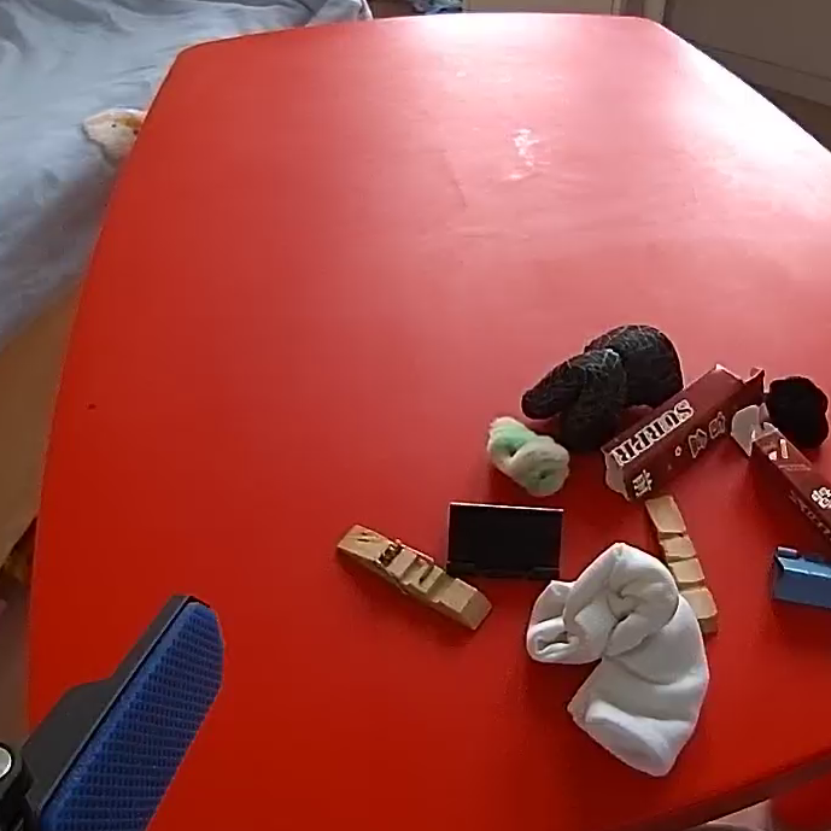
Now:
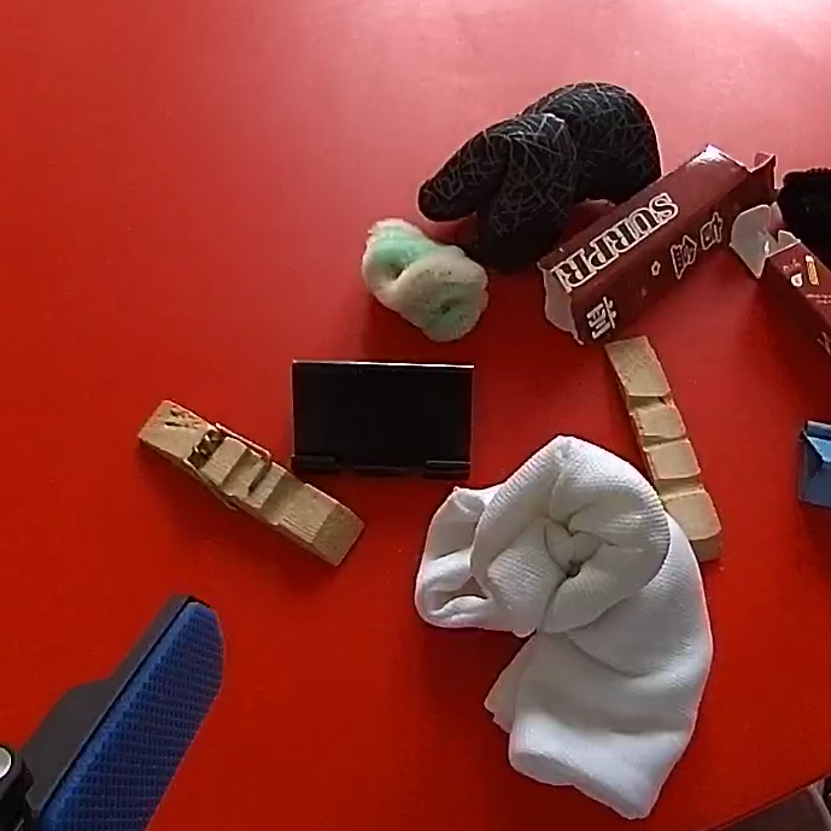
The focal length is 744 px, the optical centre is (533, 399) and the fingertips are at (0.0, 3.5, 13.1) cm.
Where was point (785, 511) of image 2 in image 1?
[761, 603]
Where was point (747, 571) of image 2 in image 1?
[734, 637]
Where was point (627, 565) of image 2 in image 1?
[655, 612]
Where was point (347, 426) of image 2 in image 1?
[484, 544]
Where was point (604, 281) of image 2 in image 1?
[645, 459]
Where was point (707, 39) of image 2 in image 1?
[720, 275]
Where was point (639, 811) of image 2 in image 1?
[663, 767]
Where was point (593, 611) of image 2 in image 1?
[634, 640]
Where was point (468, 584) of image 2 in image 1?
[560, 635]
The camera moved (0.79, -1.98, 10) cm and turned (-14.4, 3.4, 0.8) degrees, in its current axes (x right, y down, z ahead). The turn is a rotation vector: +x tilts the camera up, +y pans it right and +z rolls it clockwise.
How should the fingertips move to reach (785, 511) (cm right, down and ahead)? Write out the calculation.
In image 1: (761, 603)
Lens distortion: too large to triangulate
Depth ≈ 17.0 cm
Right of the camera ≈ 6.1 cm
Down from the camera ≈ 2.7 cm
Offset = (right, down, depth) − fingertips = (6.1, 2.7, 17.0) − (0.0, 3.5, 13.1) = (6.1, -0.8, 3.9) cm
Would closing now pinch that exact spot? no
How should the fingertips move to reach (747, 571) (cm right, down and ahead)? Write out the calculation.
In image 1: (734, 637)
Lens distortion: too large to triangulate
Depth ≈ 16.2 cm
Right of the camera ≈ 4.9 cm
Down from the camera ≈ 3.9 cm
Offset = (right, down, depth) − fingertips = (4.9, 3.9, 16.2) − (0.0, 3.5, 13.1) = (4.9, 0.4, 3.1) cm
Would closing now pinch that exact spot? no
